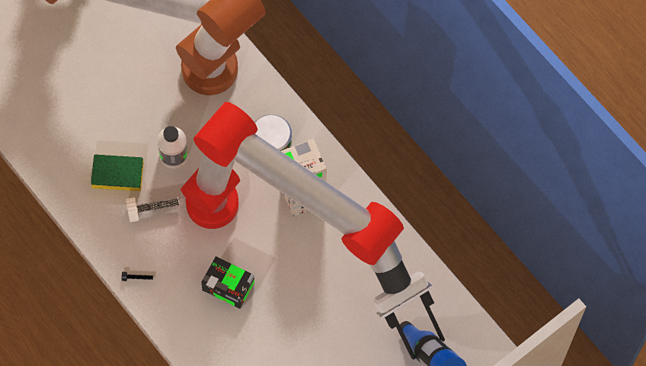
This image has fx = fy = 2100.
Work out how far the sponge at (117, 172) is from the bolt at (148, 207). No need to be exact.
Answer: 0.1 m.
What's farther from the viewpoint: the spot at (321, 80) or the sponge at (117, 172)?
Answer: The spot at (321, 80).
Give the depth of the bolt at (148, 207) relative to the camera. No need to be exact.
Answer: 4.2 m.
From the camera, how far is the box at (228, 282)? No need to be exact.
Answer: 4.2 m.
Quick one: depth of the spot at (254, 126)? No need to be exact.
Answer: 3.8 m.
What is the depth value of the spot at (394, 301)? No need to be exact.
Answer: 4.0 m.
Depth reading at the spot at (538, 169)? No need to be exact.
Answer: 4.4 m.
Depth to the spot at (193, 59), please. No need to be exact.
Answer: 4.2 m.
